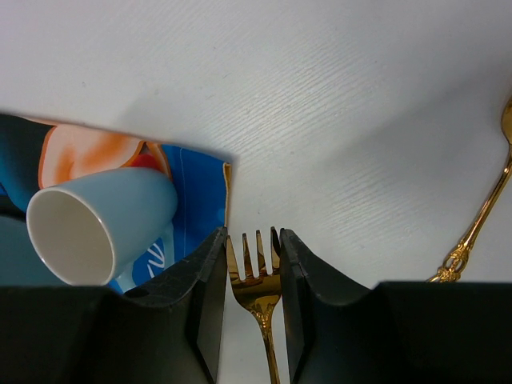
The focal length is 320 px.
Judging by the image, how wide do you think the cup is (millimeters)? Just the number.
79
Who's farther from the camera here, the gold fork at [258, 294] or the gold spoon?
gold spoon
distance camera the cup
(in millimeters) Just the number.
262
